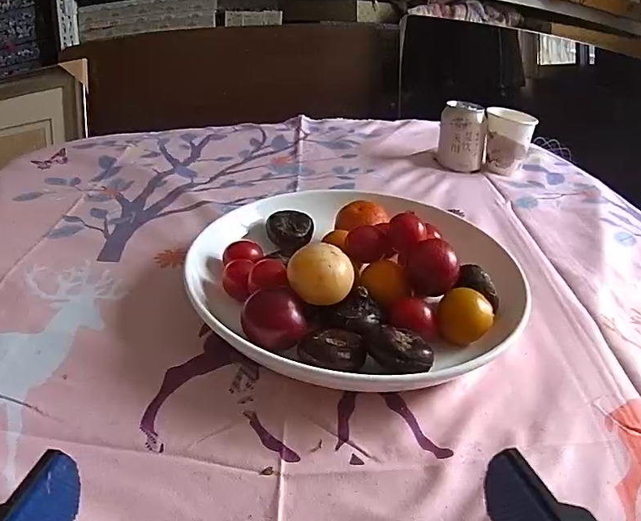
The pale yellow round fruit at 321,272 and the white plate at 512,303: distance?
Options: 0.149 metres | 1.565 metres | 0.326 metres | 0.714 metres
0.149 metres
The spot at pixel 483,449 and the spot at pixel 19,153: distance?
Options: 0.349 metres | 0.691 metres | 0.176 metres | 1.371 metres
1.371 metres
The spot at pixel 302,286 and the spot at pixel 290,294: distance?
0.010 metres.
